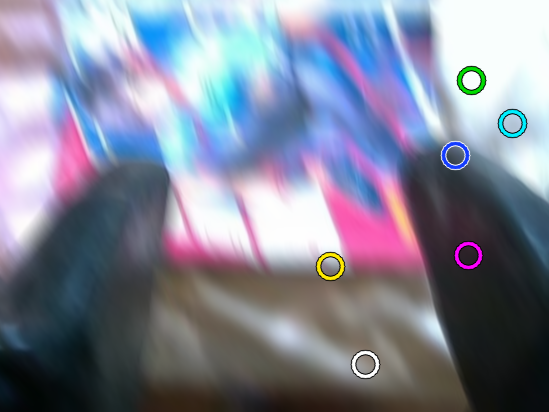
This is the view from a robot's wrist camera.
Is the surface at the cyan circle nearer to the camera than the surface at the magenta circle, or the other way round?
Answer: the surface at the magenta circle
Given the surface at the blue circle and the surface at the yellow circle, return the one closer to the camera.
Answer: the surface at the blue circle
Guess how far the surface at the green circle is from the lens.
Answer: 307mm
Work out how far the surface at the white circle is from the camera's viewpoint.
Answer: 296mm
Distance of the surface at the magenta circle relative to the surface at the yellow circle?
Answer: 203mm
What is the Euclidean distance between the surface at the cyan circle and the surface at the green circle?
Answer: 36mm
